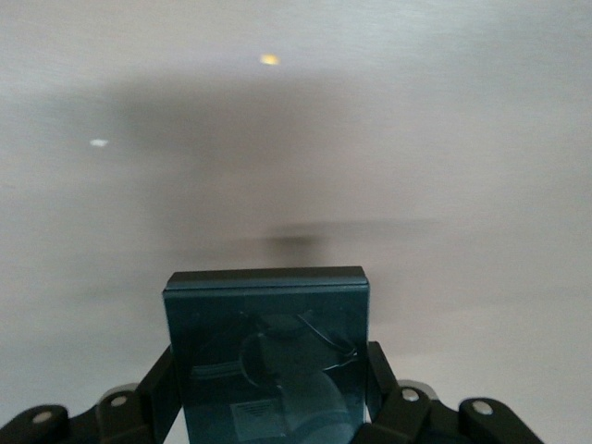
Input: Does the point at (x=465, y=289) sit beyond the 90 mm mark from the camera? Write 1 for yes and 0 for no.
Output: 1
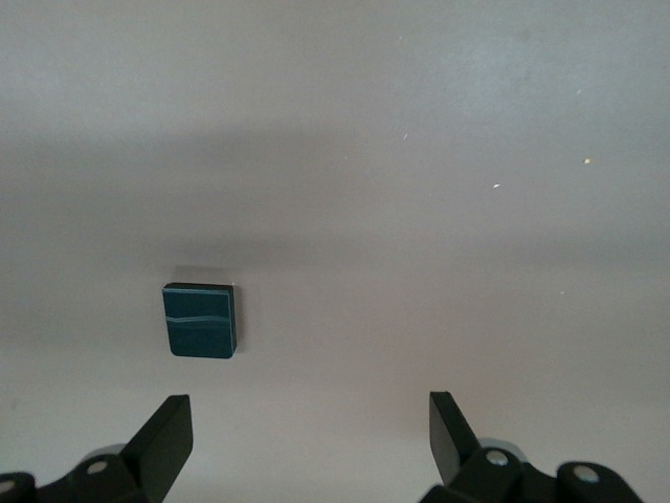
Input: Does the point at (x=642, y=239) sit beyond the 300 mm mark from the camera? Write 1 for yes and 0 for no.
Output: 1
